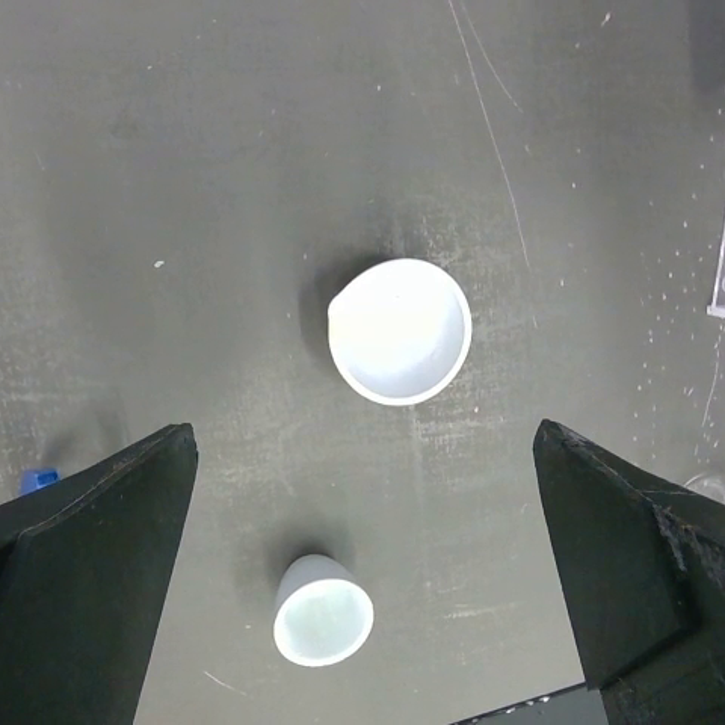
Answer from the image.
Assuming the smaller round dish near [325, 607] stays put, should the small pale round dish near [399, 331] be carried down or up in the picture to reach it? down
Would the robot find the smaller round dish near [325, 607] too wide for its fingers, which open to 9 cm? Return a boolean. false
